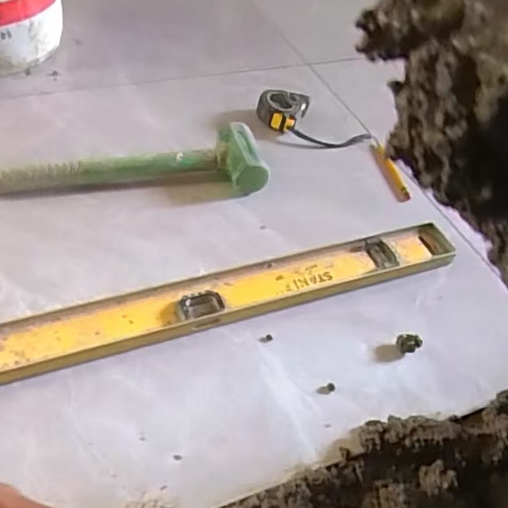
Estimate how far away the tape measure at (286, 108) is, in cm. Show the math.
Endpoints: (255, 109), (308, 109)
Real span ≈ 7.4 cm
Span in pixels = 308 - 255 = 53 px
Focal length ≈ 550 px
Distance from the camera = focal length · real span / span in pixels = 550 · 7.4 / 53 = 76.8 cm
